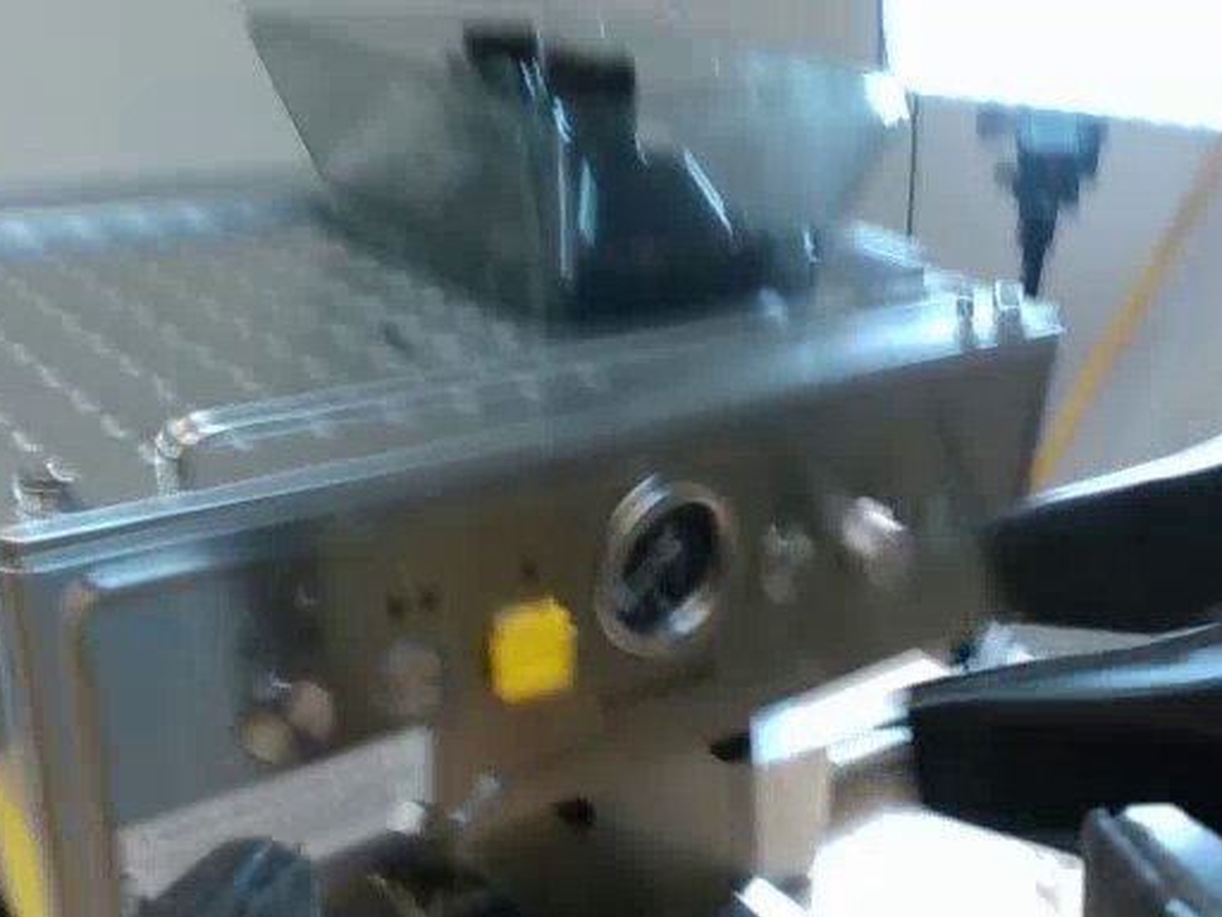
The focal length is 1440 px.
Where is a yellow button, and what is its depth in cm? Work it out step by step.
Position in the image: (531, 648)
Edges: (532, 600), (532, 703)
Apparent span = 703 - 600 = 103 px
Real span: about 2.5 cm
Depth = focal length * real span / apparent span = 1440 * 2.5 / 103 = 35.0 cm
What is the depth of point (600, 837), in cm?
53.1
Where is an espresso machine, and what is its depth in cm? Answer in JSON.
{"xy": [249, 383], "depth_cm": 32.9}
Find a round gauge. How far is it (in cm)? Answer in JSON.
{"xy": [667, 567], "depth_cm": 35.8}
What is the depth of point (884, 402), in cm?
39.4
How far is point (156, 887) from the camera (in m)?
0.291
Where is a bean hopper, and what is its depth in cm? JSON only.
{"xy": [583, 144], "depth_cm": 36.6}
